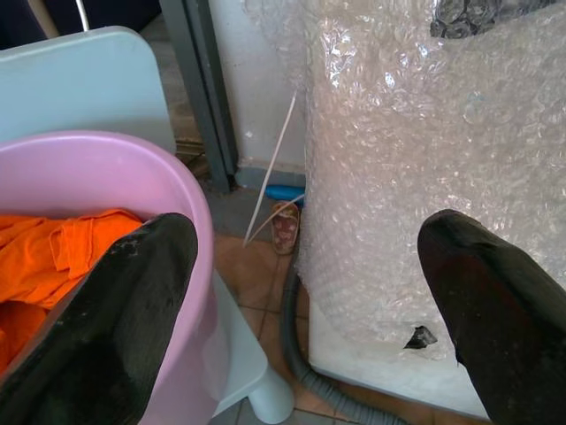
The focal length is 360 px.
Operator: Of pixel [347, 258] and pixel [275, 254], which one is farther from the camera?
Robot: pixel [275, 254]
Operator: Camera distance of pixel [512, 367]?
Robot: 2.6 inches
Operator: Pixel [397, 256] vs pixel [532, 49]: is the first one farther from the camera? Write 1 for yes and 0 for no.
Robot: 1
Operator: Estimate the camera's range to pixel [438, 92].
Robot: 6.4 inches
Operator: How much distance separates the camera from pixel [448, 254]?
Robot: 3.3 inches
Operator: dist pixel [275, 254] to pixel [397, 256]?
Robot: 27.8 inches
